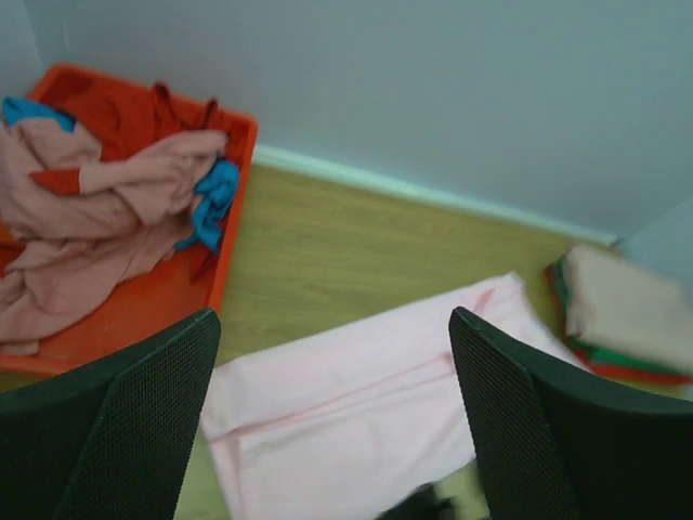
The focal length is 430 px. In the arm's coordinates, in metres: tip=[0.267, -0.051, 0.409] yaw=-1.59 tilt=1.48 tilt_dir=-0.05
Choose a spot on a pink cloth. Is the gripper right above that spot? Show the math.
Pink cloth: at (326, 425)
Going straight down, the gripper lands at: (222, 478)
Offset right in the image ≈ 0.115 m
Offset up in the image ≈ 0.066 m
Image right, in the arm's axes = (cos(yaw), sin(yaw)) = (cos(-1.59), sin(-1.59)) = (-0.019, -1.000)
Image up, in the arm's axes = (-sin(yaw), cos(yaw)) = (1.000, -0.019)
Move = offset right × image right + offset up × image up = 0.115 × (-0.019, -1.000) + 0.066 × (1.000, -0.019) = (0.064, -0.116) m
Goal = tip + move = (0.267, -0.051) + (0.064, -0.116) = (0.331, -0.167) m
Distance to move = √(0.064² + (-0.116)²) = 0.132 m
Lined up (within 0.02 m)? 0.132 ≥ 0.02, so no
